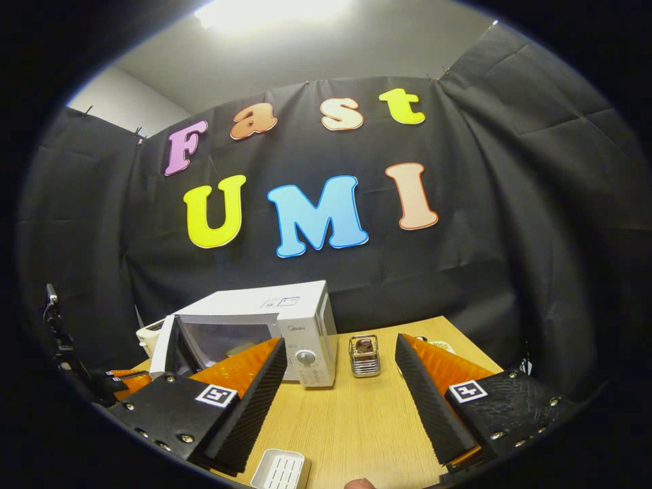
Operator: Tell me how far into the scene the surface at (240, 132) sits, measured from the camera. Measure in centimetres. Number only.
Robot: 83.9
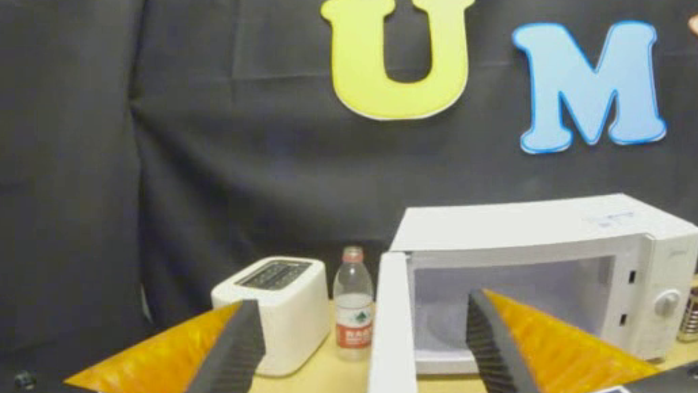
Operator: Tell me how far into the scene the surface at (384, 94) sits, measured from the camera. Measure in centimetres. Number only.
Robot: 92.3
